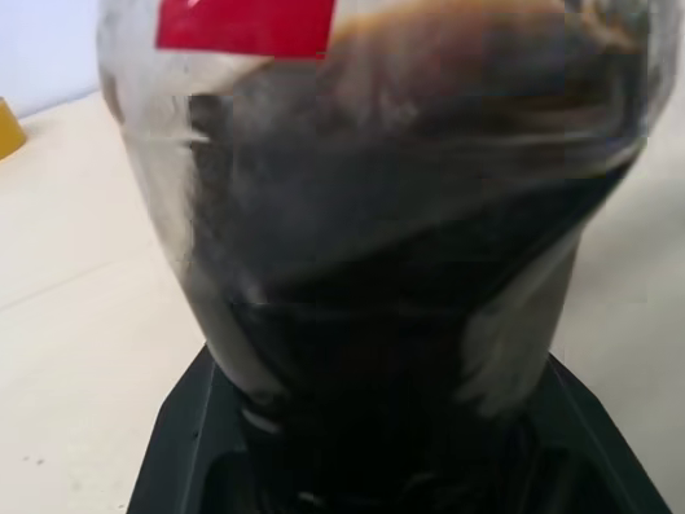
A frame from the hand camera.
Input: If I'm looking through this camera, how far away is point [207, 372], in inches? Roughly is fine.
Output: Approx. 3 inches.
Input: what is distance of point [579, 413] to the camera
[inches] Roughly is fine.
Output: Approx. 3 inches.
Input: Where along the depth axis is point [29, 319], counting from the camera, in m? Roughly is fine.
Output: Approx. 0.21 metres.
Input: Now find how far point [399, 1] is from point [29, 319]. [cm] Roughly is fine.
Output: Approx. 22 centimetres.
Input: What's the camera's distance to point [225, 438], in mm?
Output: Approx. 64 millimetres.
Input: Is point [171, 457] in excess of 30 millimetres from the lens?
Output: Yep.
